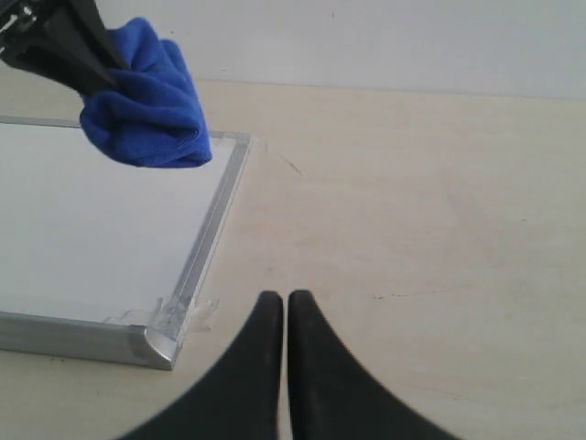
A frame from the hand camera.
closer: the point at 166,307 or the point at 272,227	The point at 166,307.
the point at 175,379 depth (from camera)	29 cm.
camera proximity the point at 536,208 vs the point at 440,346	The point at 440,346.
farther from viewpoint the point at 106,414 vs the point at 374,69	The point at 374,69.
